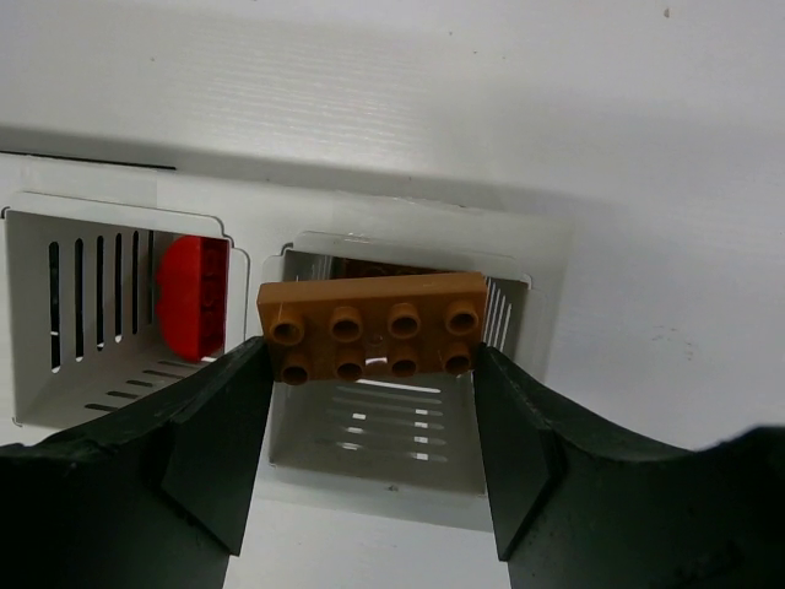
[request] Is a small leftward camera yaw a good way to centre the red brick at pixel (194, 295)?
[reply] yes
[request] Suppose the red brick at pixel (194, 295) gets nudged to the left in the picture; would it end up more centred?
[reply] no
